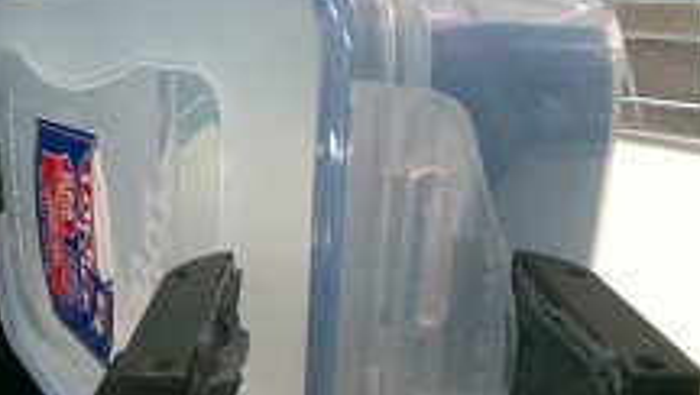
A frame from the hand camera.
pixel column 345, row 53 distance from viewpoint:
84 mm
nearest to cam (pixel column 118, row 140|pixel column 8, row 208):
pixel column 118, row 140
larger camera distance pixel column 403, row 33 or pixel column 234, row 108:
pixel column 234, row 108
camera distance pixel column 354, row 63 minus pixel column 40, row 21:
-116 mm
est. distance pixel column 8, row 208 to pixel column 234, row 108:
179 mm
